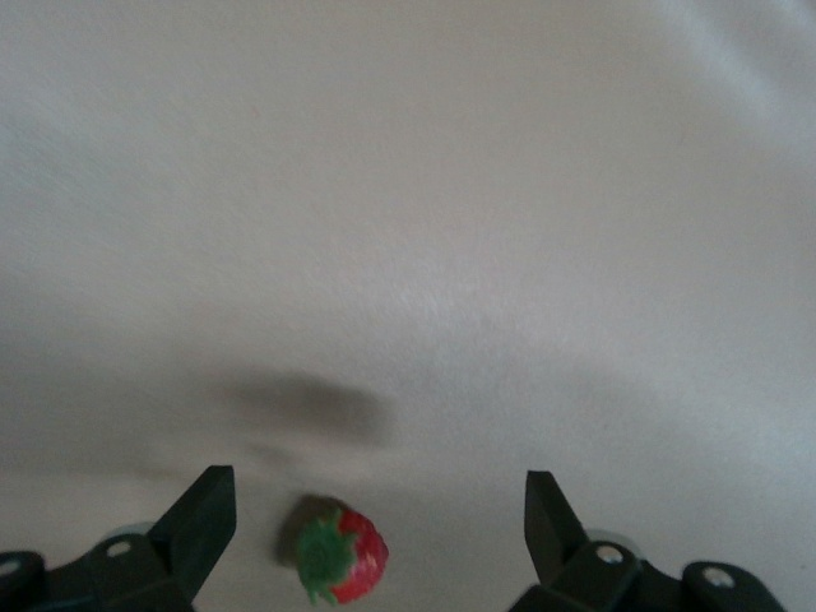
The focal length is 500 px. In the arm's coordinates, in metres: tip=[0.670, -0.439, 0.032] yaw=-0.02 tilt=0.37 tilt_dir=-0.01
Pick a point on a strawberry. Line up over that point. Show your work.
Strawberry: at (341, 548)
Where the gripper would land: (357, 465)
Offset right in the picture ≈ -0.011 m
Offset up in the picture ≈ -0.023 m
Picture right, in the arm's axes = (cos(yaw), sin(yaw)) = (cos(-0.02), sin(-0.02)) = (1.000, -0.020)
Picture up, in the arm's axes = (-sin(yaw), cos(yaw)) = (0.020, 1.000)
Move = offset right · picture right + offset up · picture up = -0.011 · (1.000, -0.020) + (-0.023) · (0.020, 1.000) = (-0.011, -0.023) m
Goal = tip + move = (0.670, -0.439) + (-0.011, -0.023) = (0.659, -0.462) m
Distance to move = √((-0.011)² + (-0.023)²) = 0.025 m
Lined up before the move (within 0.02 m)? 0.025 ≥ 0.02, so no
